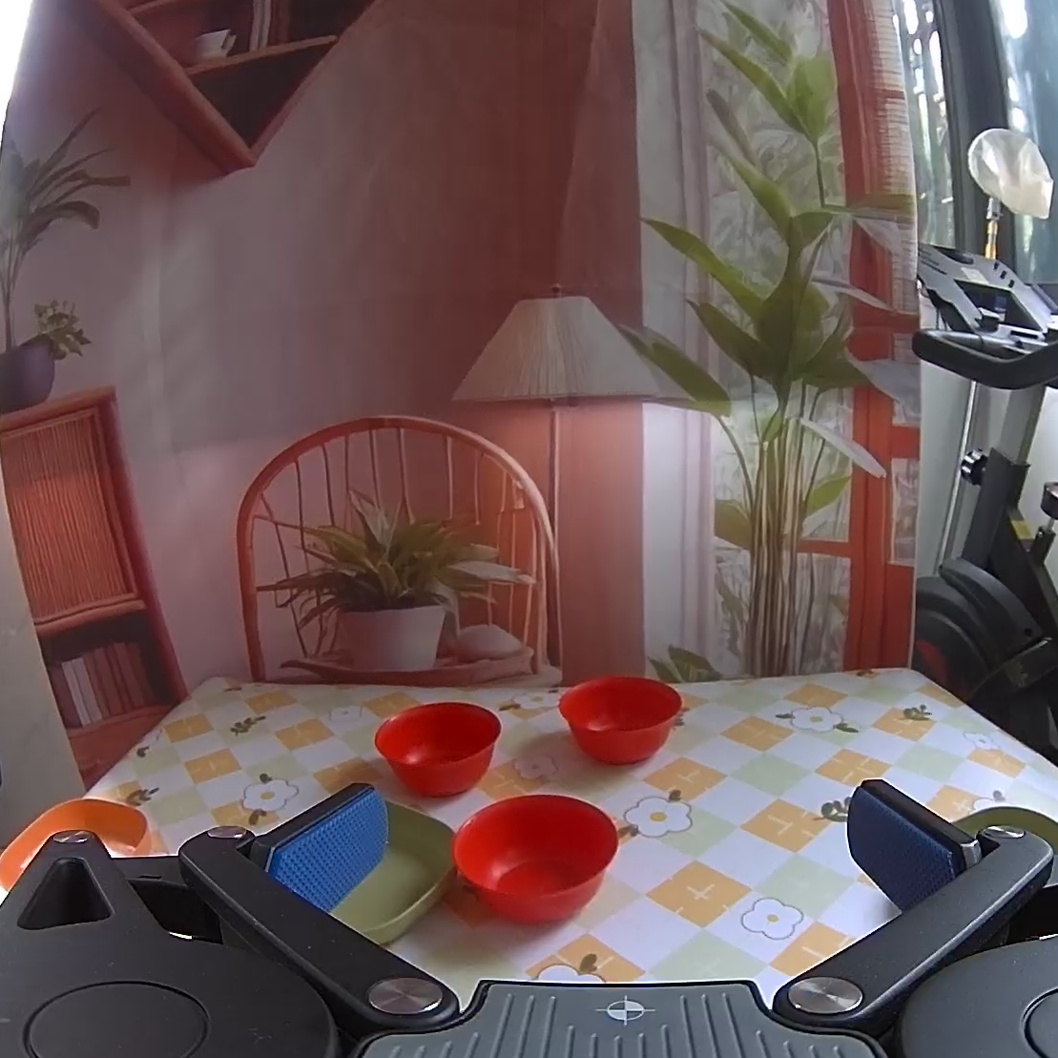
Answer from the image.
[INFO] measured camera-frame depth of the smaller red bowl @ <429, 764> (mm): 594
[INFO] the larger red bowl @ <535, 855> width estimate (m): 0.114
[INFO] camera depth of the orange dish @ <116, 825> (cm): 51.7
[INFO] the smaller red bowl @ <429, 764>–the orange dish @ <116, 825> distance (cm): 31.3
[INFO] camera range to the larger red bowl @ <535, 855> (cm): 53.0
